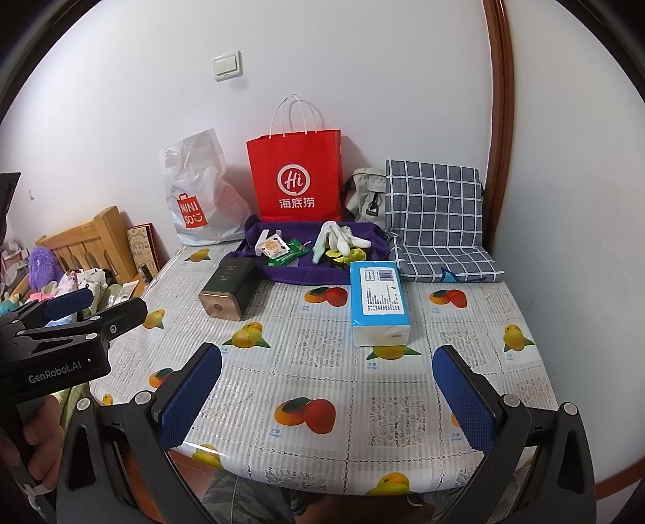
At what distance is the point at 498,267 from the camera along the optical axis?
481 mm

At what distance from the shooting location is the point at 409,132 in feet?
1.97

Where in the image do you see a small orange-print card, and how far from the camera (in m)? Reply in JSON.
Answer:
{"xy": [271, 247], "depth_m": 0.573}

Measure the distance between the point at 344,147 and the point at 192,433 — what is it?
0.74 metres

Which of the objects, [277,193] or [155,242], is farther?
[155,242]

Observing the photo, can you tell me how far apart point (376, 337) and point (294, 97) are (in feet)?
2.10

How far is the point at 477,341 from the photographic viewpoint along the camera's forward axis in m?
0.37

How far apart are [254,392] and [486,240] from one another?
0.81 metres

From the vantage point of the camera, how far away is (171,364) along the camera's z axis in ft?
1.18

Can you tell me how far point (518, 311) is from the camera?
0.41 meters

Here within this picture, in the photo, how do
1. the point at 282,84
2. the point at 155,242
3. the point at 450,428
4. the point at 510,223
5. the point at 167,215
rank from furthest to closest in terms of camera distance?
the point at 155,242 → the point at 167,215 → the point at 510,223 → the point at 282,84 → the point at 450,428

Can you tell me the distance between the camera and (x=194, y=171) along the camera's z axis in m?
0.52

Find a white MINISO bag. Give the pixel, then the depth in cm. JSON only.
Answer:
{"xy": [197, 198], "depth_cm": 55.1}

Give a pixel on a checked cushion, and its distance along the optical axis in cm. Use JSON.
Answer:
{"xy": [433, 213], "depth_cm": 55.8}

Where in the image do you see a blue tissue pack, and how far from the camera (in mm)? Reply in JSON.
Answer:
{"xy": [379, 308], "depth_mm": 374}

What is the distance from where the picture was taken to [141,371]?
34.1 centimetres

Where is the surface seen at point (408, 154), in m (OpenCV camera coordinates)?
(0.235, -0.350, 0.641)

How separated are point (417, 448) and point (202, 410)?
30.7 cm

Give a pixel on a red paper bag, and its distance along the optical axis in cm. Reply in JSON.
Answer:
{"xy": [296, 175], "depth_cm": 59.1}

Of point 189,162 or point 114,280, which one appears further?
point 114,280

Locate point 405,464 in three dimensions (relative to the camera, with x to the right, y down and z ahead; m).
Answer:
(0.097, 0.237, 0.232)

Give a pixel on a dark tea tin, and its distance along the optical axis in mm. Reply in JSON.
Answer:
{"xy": [228, 289], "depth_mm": 422}

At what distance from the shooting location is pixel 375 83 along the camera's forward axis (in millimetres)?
522
